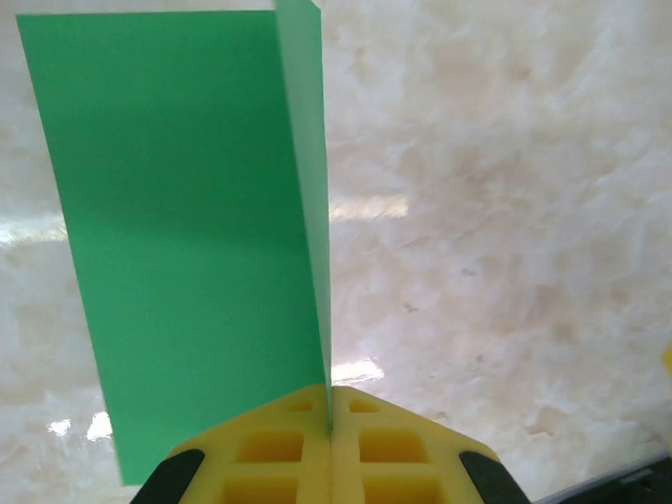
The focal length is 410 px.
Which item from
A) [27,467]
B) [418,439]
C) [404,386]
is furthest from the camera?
[404,386]

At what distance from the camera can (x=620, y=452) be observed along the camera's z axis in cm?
39.7

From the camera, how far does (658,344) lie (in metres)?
0.397

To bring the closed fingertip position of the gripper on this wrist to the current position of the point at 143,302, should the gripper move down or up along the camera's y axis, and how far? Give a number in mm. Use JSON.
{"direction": "up", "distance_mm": 18}

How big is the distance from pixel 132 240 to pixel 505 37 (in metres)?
0.288

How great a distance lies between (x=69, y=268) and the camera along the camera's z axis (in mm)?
216

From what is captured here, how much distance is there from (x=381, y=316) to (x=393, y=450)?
0.704 ft

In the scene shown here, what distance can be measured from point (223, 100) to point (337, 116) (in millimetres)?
135

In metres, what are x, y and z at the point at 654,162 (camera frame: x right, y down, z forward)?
(0.288, -0.083, 0.362)

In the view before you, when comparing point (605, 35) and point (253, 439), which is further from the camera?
point (605, 35)

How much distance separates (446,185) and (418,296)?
0.265ft

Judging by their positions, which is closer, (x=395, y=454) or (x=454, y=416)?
(x=395, y=454)

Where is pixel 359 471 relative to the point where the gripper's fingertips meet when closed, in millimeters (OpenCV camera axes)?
(4, -3, -35)

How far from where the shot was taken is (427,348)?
0.302 meters

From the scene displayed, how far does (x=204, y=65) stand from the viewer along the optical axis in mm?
129

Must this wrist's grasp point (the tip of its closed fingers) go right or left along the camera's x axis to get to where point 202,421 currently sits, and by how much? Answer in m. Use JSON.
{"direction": "left", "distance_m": 0.048}

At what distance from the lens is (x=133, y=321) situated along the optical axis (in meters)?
0.140

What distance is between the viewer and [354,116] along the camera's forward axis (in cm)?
26.0

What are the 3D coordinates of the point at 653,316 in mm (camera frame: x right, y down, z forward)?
(309, 58, 389)

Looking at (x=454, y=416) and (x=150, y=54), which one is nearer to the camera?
(x=150, y=54)

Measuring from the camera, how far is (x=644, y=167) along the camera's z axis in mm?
358

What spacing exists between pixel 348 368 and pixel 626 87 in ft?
1.059

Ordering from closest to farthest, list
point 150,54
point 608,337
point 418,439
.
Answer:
point 418,439
point 150,54
point 608,337

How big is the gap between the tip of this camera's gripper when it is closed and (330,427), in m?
0.024

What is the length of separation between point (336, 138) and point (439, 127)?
3.01 inches

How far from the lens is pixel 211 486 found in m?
0.055

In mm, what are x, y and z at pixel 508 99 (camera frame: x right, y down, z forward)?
(131, -114, 299)
